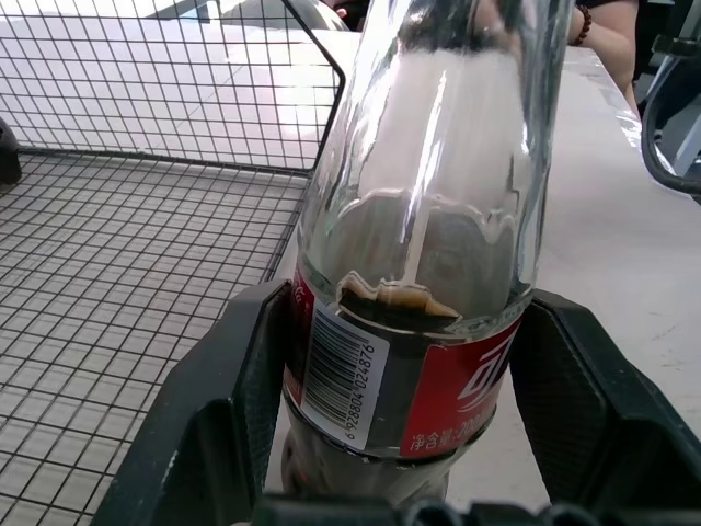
Which object lies further away from the lens, the spot at pixel 490,357 or the spot at pixel 156,158?
Answer:
spot at pixel 156,158
how far away is the spot at pixel 403,478 from the camera in this shot
In mm, please. Number only.
Answer:
85
What is the depth value of the spot at pixel 117,397 (mm)? Number only.
Answer:
172
Which of the two, the spot at pixel 289,171 or the spot at pixel 127,317, is further from the camera?
Answer:
spot at pixel 289,171
What's the z-distance of the spot at pixel 205,264 from the camera (mm)? Number only.
Answer:
229
